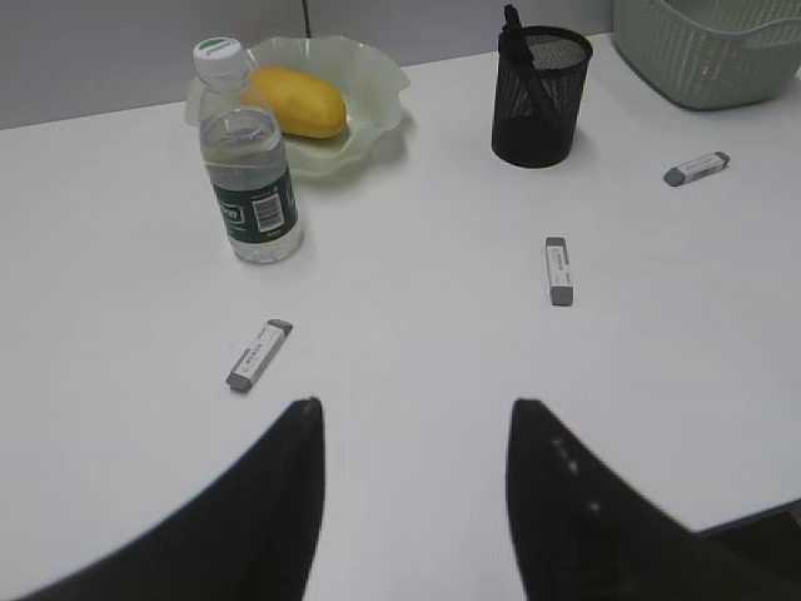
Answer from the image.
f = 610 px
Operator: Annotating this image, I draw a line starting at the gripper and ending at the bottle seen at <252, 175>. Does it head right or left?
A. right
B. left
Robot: B
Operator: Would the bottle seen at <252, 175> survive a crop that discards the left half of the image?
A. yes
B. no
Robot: B
